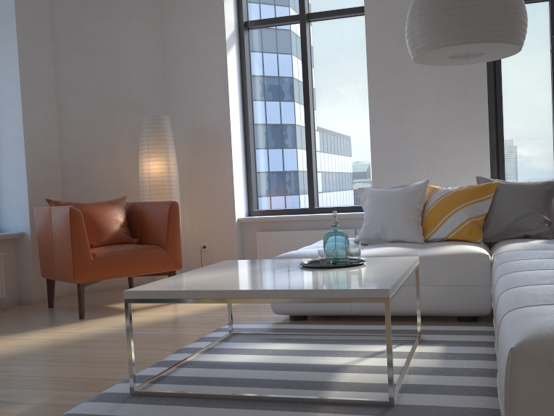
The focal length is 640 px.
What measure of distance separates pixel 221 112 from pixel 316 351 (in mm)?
3350

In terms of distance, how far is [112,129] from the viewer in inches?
236

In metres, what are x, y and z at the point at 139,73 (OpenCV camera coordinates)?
(-1.28, -1.25, 6.10)

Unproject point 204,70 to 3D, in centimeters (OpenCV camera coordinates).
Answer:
(-67, -129, 608)

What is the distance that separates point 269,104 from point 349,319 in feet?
9.80

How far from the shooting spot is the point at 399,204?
4403 mm

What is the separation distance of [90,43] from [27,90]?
0.80m

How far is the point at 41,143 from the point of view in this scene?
555cm

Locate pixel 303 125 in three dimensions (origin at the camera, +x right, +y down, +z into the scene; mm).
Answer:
(260, -798, 6284)

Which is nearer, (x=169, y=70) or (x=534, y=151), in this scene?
(x=534, y=151)

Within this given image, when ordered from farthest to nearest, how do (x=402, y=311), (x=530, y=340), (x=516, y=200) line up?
(x=516, y=200) → (x=402, y=311) → (x=530, y=340)

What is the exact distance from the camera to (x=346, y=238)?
321 cm

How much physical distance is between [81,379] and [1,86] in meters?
3.29

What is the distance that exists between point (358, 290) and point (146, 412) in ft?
3.03

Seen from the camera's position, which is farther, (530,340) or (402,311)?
(402,311)

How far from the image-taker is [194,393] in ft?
8.42

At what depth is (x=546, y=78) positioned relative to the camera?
5.59 metres

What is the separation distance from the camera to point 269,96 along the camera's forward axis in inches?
251

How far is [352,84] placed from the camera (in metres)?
6.12

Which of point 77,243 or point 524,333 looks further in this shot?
point 77,243

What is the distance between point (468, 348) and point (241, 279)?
118 cm

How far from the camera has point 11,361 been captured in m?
3.41

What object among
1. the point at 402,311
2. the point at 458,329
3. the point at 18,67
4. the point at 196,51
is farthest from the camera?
the point at 196,51
